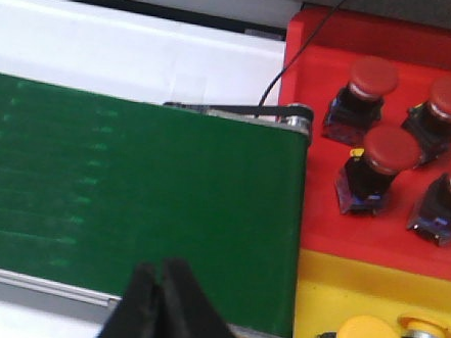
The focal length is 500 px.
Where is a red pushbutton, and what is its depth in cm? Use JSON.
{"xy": [392, 149], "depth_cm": 34.5}
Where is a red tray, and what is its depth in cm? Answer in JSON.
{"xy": [423, 52], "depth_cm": 47.6}
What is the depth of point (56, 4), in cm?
54.1
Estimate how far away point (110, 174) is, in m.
0.345
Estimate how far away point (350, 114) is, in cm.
41.2
